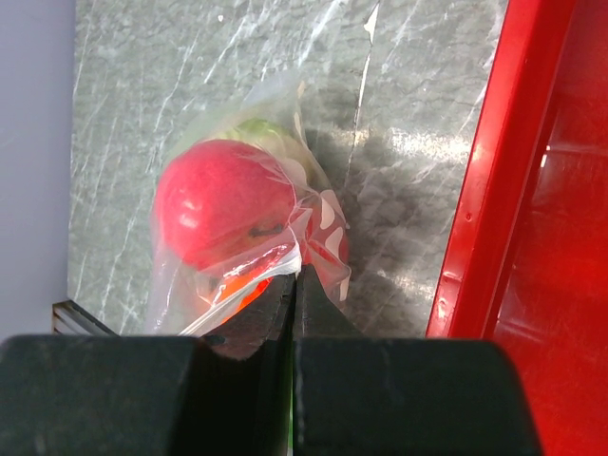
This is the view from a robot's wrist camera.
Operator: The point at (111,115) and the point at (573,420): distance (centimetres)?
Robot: roughly 59.5 cm
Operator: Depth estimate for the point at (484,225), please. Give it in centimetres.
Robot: I'd estimate 18.9 cm.
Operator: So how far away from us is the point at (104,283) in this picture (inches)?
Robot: I'd say 22.2 in.
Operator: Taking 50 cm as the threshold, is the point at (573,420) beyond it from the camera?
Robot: No.
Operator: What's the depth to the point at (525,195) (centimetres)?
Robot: The camera is 23.6 cm from the point at (525,195).
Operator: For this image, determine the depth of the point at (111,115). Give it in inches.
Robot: About 20.3 in.
